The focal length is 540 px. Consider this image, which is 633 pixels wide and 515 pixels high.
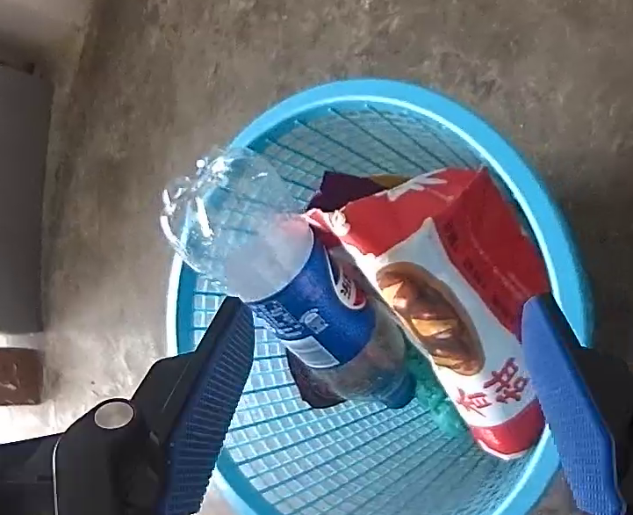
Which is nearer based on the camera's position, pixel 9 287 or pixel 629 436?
pixel 629 436

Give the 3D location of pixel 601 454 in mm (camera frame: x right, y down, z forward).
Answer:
(42, 32, 71)

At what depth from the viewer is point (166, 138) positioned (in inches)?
30.49

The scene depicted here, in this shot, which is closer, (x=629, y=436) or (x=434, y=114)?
(x=629, y=436)

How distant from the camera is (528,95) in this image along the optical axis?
0.42 m

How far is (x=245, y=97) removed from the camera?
66.5 centimetres

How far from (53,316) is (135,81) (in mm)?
505

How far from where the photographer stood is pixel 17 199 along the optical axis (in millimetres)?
1026

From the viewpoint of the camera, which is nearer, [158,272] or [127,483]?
[127,483]

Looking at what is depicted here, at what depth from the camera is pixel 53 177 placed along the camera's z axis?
41.68 inches

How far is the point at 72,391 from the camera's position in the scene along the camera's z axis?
0.95 m

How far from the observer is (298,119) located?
1.003 feet

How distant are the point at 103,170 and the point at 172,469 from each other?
3.004 ft

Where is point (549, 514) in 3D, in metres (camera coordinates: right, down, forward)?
(0.192, 0.233, 0.404)

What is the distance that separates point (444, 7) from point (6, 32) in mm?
1034

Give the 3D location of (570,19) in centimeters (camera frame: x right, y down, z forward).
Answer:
(21.8, -20.3, 39.8)

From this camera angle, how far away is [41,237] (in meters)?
1.07

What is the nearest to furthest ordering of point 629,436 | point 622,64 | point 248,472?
point 629,436, point 248,472, point 622,64

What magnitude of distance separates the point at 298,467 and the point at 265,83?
469 mm

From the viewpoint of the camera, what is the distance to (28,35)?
3.388ft

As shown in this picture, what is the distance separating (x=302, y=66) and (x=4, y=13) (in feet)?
2.67

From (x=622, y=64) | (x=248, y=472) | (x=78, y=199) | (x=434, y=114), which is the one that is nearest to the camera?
(x=434, y=114)

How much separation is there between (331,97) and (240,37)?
18.18 inches
